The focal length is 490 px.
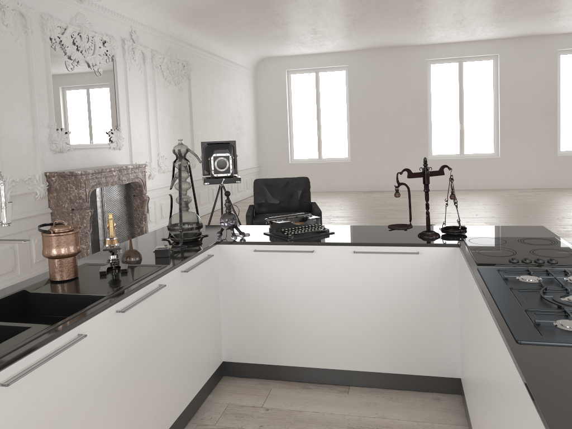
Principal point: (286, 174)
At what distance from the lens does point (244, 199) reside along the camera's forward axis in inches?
500

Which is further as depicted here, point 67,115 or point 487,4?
point 487,4

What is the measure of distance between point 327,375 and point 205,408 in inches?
29.5

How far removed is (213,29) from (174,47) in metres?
1.27

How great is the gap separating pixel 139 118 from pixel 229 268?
210 inches

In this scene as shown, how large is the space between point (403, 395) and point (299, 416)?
0.64 meters

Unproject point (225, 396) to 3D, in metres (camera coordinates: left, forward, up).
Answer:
(0.36, 2.94, -1.32)

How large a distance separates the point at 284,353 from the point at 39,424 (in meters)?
1.70

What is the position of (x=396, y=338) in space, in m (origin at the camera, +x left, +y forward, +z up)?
(-0.65, 2.91, -0.96)

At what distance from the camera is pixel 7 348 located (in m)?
1.60

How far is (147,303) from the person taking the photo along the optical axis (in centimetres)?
228

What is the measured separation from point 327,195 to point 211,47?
479cm

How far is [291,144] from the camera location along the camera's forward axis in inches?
557

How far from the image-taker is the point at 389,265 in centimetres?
289

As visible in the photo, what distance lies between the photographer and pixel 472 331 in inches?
88.8

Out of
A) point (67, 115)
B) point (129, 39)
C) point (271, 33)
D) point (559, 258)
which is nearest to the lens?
point (559, 258)

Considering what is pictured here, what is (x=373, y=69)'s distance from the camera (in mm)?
13309

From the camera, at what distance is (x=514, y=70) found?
12.5 meters

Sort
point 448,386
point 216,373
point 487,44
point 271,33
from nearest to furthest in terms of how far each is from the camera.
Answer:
1. point 448,386
2. point 216,373
3. point 271,33
4. point 487,44

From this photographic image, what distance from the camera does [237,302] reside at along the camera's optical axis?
313cm

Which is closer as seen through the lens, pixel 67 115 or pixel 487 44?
pixel 67 115

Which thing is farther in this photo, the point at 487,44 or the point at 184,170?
the point at 487,44

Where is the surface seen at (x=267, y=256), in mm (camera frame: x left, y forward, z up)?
(116, 3058, -506)
